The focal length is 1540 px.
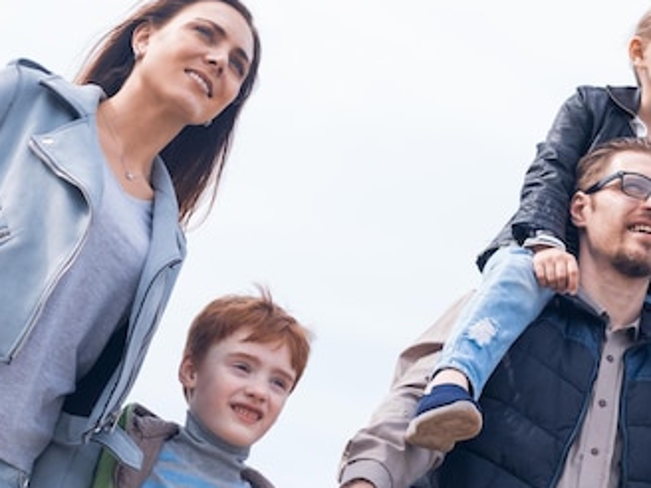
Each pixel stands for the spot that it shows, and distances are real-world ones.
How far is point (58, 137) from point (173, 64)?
0.53m

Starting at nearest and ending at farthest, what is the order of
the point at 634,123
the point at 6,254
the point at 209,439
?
1. the point at 6,254
2. the point at 209,439
3. the point at 634,123

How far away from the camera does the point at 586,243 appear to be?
5641 mm

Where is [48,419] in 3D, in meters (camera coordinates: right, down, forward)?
(-0.80, 0.51, 4.49)

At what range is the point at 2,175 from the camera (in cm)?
447

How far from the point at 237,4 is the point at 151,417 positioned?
4.62ft

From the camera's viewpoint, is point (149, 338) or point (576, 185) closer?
point (149, 338)

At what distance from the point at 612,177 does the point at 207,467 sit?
1.81 m

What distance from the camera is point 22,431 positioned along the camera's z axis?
4.36 m

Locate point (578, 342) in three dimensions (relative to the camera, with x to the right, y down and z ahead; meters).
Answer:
(0.88, 0.34, 5.31)

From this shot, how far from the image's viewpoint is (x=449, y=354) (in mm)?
5064

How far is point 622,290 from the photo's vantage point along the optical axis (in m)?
5.47

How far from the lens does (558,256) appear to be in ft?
17.5

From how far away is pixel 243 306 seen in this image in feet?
17.4

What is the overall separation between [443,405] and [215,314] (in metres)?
0.97

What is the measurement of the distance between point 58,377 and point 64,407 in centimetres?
14

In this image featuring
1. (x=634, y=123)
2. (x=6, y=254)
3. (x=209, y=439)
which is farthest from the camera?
(x=634, y=123)

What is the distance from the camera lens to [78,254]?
439 centimetres

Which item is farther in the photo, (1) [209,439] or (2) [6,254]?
(1) [209,439]

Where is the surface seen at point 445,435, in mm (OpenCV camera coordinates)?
(379, 605, 4835)

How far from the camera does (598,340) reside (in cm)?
535

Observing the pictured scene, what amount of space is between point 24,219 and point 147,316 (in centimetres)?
49
